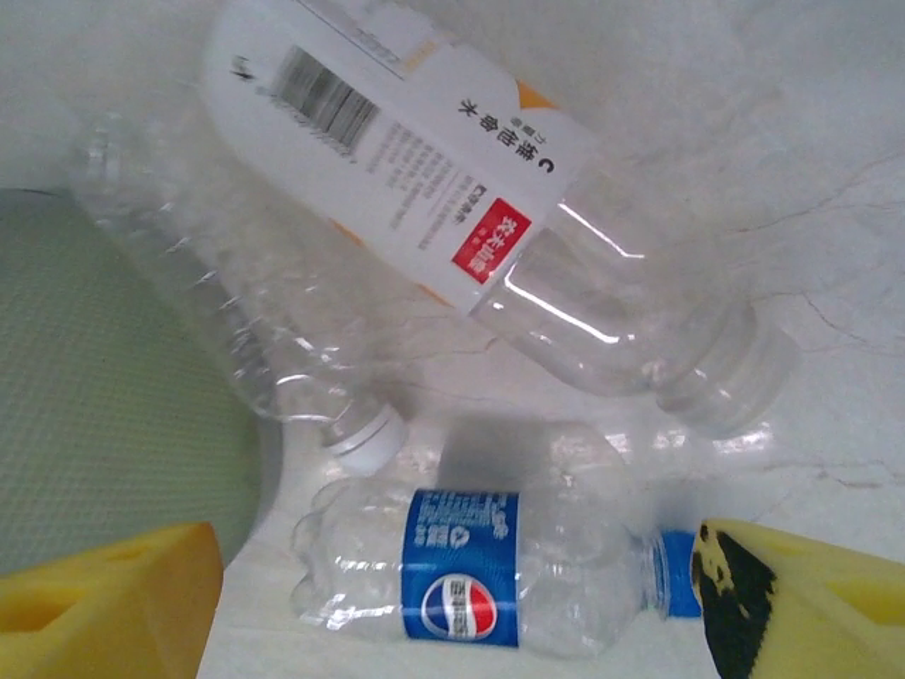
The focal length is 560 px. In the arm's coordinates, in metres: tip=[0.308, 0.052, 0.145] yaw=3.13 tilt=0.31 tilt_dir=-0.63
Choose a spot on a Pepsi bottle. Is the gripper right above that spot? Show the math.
Pepsi bottle: pixel (460, 559)
Going straight down, the gripper lands at: (538, 340)
Offset right in the picture ≈ -0.020 m
Offset up in the picture ≈ -0.069 m
Picture right, in the arm's axes = (cos(yaw), sin(yaw)) = (cos(3.13), sin(3.13)) = (-1.000, 0.012)
Picture up, in the arm's axes = (-sin(yaw), cos(yaw)) = (-0.012, -1.000)
Move = offset right · picture right + offset up · picture up = -0.020 · (-1.000, 0.012) + (-0.069) · (-0.012, -1.000) = (0.021, 0.069) m
Target = tip + move = (0.308, 0.052) + (0.021, 0.069) = (0.329, 0.121) m
Length of the move = √(0.021² + 0.069²) = 0.072 m
Lined up (within 0.02 m)? 0.072 ≥ 0.02, so no
